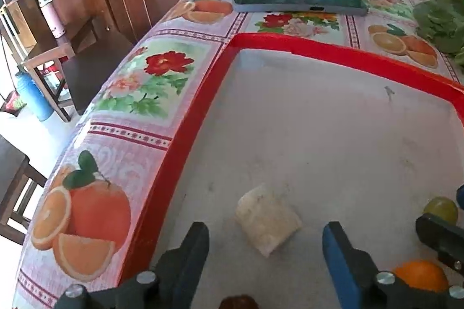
Can you tell how far the pale fruit chunk at (264, 217) is from the camera, in cm?
Answer:
11.2 cm.
What gripper opening do I need for the pale fruit chunk at (264, 217), in cm?
Answer:
2.8 cm.
